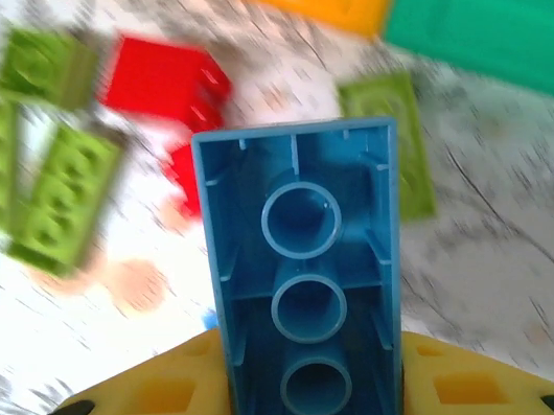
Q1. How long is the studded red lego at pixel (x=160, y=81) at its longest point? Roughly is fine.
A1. 5 cm

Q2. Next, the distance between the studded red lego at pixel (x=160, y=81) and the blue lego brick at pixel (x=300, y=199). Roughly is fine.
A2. 11 cm

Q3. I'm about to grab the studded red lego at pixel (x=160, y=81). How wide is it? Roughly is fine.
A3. 3 cm

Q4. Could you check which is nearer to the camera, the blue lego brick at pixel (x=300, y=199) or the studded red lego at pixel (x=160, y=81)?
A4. The blue lego brick

